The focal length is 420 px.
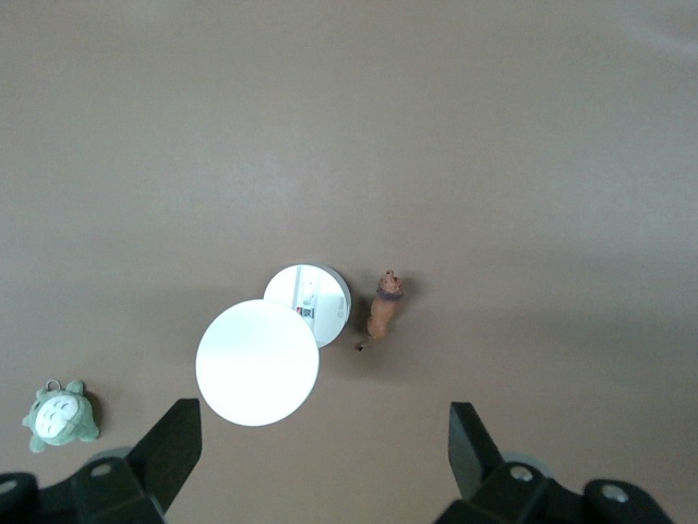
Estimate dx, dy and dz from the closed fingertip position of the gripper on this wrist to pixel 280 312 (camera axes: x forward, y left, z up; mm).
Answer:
(236, 57, 19)

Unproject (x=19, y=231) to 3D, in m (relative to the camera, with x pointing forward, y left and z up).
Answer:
(0.664, 0.528, 0.055)

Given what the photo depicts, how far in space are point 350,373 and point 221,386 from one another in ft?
0.822

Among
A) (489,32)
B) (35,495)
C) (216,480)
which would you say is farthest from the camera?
(216,480)

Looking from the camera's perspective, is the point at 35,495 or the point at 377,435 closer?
the point at 35,495

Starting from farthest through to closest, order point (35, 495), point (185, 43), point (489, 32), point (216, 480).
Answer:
1. point (216, 480)
2. point (185, 43)
3. point (489, 32)
4. point (35, 495)

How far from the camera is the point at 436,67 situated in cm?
54.9

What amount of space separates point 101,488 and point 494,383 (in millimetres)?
556

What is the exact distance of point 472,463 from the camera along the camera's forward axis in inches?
4.71

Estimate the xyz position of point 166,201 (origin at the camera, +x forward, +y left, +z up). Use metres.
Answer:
(0.622, 0.275, 0.096)

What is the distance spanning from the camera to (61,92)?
2.066ft

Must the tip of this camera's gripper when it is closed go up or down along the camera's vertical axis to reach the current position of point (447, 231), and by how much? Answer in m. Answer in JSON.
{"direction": "up", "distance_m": 0.109}

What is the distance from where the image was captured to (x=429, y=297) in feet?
1.906

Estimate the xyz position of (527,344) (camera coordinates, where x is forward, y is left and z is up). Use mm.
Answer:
(568, -236, -105)

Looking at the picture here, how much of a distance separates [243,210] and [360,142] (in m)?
0.191

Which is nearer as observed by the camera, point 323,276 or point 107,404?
point 323,276

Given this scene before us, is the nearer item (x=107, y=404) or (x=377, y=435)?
(x=377, y=435)

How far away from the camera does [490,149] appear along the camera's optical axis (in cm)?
55.0

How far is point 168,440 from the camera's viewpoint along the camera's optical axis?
12.4 cm

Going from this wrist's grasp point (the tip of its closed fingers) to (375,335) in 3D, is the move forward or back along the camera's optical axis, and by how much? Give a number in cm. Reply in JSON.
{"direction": "forward", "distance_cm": 38.8}

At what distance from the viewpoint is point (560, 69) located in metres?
0.528

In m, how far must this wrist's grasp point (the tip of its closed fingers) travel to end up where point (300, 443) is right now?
0.514

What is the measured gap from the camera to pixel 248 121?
23.33 inches

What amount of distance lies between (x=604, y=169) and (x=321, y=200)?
14.54 inches

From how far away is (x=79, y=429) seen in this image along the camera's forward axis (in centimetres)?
64.5

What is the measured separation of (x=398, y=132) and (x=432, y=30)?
0.136 metres

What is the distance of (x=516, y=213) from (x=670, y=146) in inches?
7.79
